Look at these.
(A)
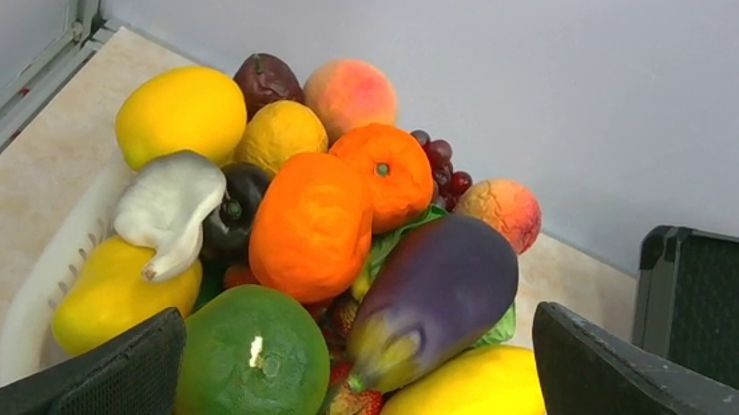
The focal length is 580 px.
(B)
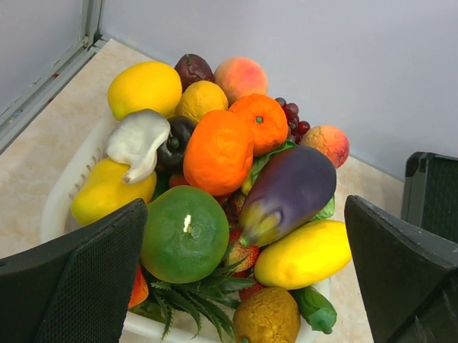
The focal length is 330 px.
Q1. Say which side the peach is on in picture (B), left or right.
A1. right

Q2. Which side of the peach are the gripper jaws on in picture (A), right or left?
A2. left

